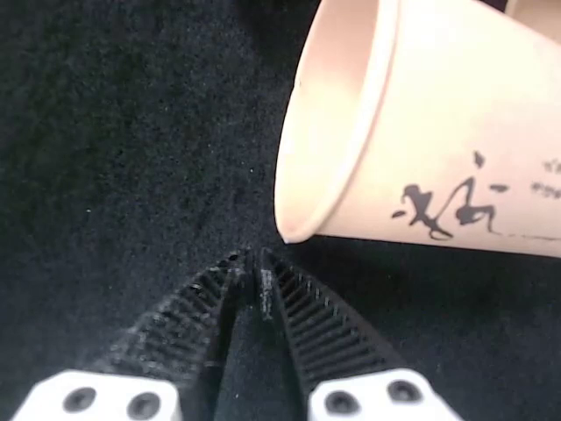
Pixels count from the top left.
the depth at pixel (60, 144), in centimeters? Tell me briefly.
Close to 14.0 cm.

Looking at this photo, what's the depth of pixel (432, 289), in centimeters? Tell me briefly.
About 14.5 cm.

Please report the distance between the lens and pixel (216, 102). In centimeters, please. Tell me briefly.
It's 14.5 cm away.

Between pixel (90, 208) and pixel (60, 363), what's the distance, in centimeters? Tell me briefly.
5.3 cm

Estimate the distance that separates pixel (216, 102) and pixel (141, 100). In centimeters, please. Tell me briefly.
Close to 2.7 cm.

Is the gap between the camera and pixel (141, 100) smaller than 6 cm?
no

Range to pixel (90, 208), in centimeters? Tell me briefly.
I'd say 13.8 cm.

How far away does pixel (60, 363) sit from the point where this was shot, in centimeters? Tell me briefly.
Somewhere near 13.2 cm.

